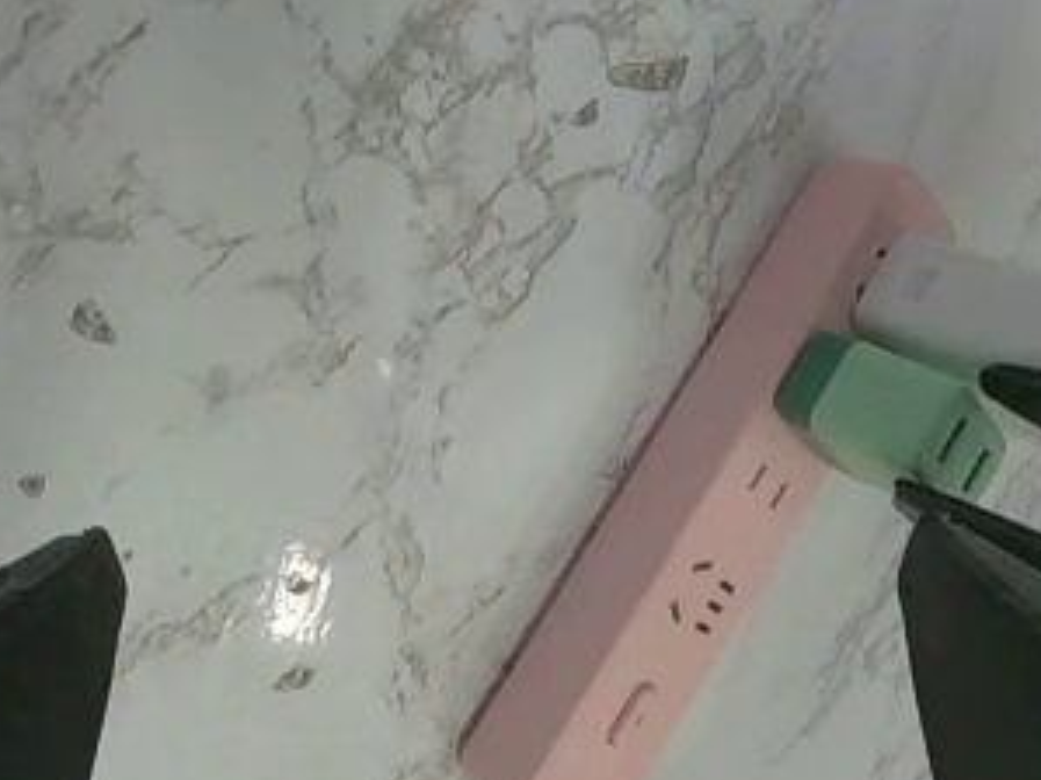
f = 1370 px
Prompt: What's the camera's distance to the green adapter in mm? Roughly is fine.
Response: 335mm.

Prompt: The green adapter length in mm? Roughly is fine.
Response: 58mm.

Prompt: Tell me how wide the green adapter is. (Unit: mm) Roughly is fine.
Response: 31mm.

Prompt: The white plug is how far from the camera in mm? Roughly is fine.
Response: 347mm.

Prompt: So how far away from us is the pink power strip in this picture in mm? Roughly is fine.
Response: 347mm.

